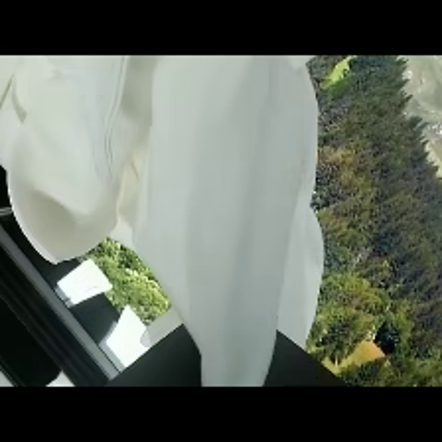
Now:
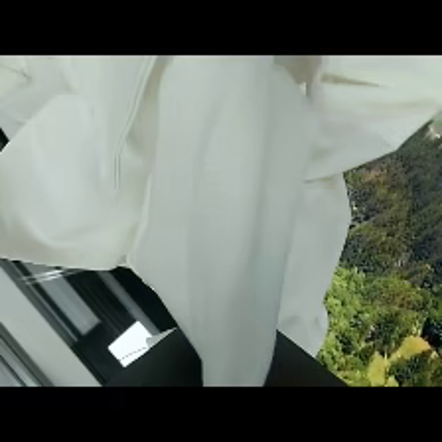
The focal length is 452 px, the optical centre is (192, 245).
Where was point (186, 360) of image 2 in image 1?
on the gripper
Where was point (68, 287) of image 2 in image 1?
out of view
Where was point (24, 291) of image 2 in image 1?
out of view
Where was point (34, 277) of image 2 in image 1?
out of view
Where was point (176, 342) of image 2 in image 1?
on the gripper
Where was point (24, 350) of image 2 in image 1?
out of view
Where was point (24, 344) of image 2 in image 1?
out of view
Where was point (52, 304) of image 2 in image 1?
out of view
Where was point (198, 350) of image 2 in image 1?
on the gripper
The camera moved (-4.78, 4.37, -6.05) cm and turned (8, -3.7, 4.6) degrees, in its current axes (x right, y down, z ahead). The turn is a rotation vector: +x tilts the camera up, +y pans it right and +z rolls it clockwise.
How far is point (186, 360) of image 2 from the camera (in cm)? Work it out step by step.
In image 1: it moves with the camera, so can't triangulate
Depth by eye ≈ 11.5 cm
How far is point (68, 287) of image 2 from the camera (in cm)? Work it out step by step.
In image 1: out of view, so can't triangulate
Depth by eye ≈ 51.2 cm
